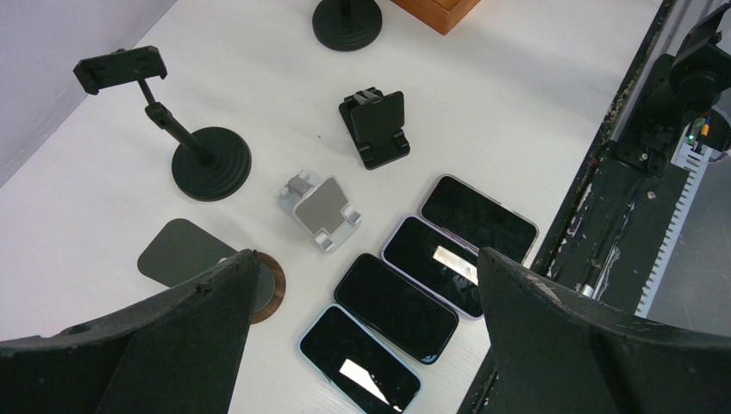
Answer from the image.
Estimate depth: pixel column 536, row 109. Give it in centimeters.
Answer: 54.9 cm
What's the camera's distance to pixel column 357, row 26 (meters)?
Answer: 0.584 m
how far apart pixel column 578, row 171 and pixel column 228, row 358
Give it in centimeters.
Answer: 53.7 cm
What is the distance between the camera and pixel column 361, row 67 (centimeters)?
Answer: 58.0 cm
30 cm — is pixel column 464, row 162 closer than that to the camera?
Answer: No
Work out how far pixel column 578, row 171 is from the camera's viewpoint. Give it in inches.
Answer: 20.5 in
